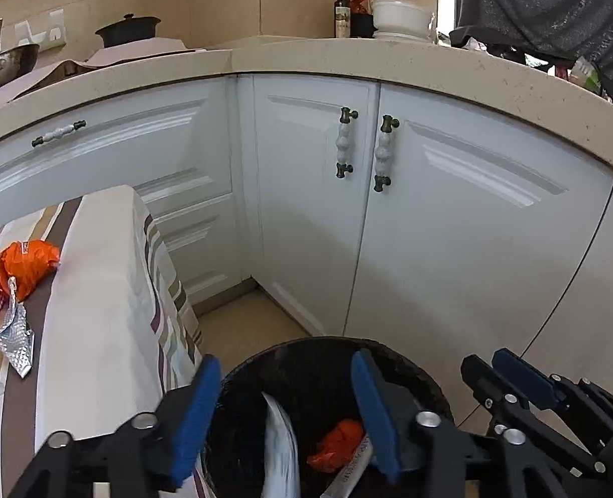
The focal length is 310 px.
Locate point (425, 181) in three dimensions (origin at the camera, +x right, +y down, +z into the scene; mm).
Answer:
(168, -98, 408)

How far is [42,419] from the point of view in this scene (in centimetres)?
9.5

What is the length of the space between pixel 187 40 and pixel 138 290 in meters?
1.190

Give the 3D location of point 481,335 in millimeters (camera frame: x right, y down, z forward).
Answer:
(270, 123, 403)

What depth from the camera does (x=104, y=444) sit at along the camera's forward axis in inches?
2.46

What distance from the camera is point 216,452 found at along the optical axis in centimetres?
26.5

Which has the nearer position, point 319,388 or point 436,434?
point 436,434

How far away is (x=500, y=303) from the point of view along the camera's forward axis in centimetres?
36.5

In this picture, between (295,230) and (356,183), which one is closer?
(356,183)

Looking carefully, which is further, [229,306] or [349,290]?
[229,306]

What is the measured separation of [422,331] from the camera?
0.499 meters

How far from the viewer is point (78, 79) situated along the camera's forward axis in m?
0.398

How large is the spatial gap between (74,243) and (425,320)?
0.511 metres

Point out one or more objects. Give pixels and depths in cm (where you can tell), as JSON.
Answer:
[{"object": "striped cloth", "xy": [100, 298], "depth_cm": 17.4}, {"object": "silver foil strip", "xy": [15, 334]}, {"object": "orange ball", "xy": [27, 263], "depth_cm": 16.2}, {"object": "flat white sachet", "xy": [346, 474], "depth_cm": 30.2}, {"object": "crumpled orange wrapper", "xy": [336, 447], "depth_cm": 32.8}, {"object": "curled silver wrapper", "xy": [278, 459], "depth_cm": 30.9}]

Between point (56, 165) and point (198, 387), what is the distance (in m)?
0.630

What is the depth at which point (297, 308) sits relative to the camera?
82.7 cm

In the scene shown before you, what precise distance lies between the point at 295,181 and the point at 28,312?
0.546m

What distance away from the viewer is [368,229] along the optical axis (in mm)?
528
